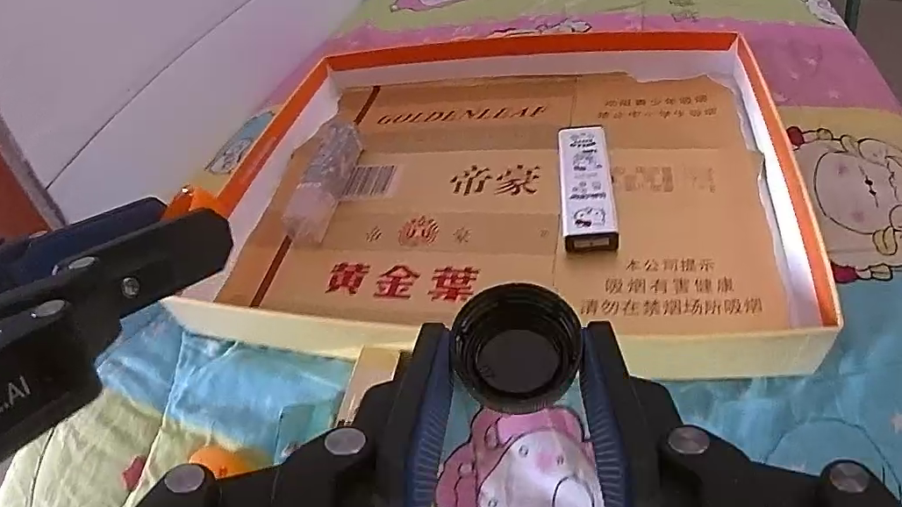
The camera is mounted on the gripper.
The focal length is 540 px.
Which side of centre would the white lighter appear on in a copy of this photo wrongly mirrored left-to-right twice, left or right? right
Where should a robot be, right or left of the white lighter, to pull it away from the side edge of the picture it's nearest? left
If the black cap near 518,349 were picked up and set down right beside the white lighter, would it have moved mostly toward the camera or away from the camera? away from the camera
